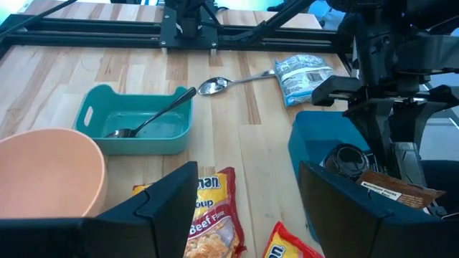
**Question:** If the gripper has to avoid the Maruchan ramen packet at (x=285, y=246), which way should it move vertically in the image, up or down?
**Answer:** up

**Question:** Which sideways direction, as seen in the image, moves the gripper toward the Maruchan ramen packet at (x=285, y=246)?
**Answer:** right

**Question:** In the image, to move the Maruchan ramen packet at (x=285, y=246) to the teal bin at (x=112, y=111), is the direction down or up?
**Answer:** up

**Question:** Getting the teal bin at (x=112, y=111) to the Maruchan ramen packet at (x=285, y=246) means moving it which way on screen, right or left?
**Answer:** right

